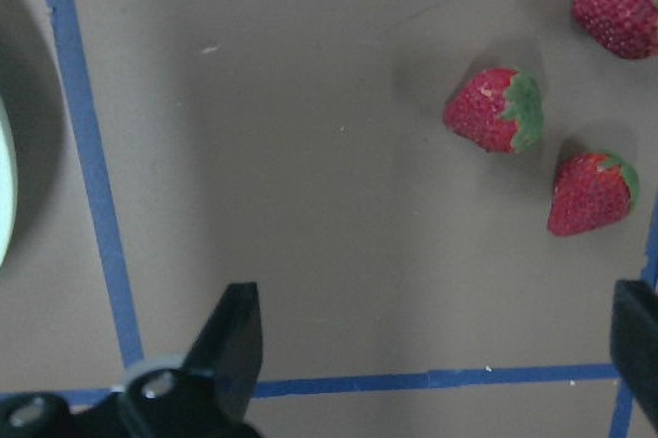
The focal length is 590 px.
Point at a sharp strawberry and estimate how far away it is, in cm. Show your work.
Position in the image: (595, 194)
Edge pixels: (553, 200), (636, 179)
Size in pixels = √((636 - 553)² + (200 - 179)²) = 86 px
True size ≈ 3.2 cm
Distance from the camera = focal length · true size / size in pixels = 590 · 3.2 / 86 = 22.0 cm
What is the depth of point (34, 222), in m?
0.24
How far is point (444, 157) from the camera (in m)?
0.24
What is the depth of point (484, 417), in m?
0.29
